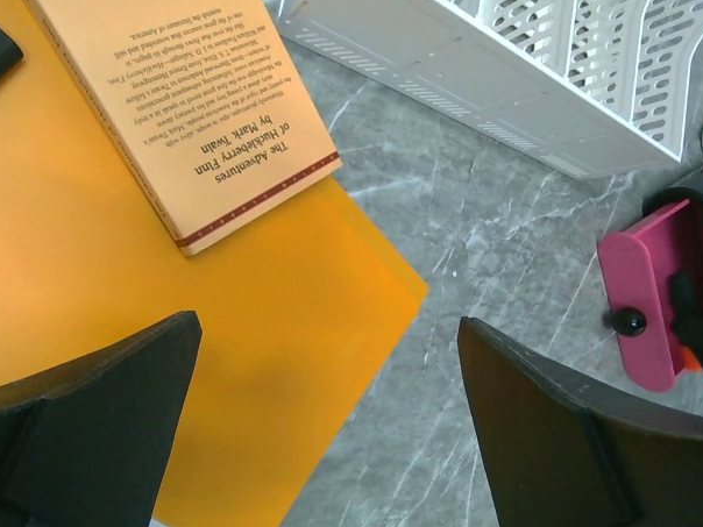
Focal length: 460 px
Which is closer to where the photo was taken from, pixel (262, 223) or pixel (134, 99)? -> pixel (134, 99)
Which is closer to where the photo was taken from, pixel (226, 114) or pixel (341, 105)? -> pixel (226, 114)
Which is closer to where the photo was taken from, pixel (125, 185) or pixel (587, 290)? -> pixel (125, 185)
Please tell me the depth of pixel (553, 427) as seen from the camera. -> I'd estimate 3.2 inches.
what is distance between pixel (587, 290) and pixel (134, 99) -> Roughly 16.9 inches.
What's the 3D distance pixel (262, 223) to pixel (125, 185)? -> I get 3.0 inches.
Pixel (341, 105) from pixel (226, 114), distance? -> 3.6 inches or so.
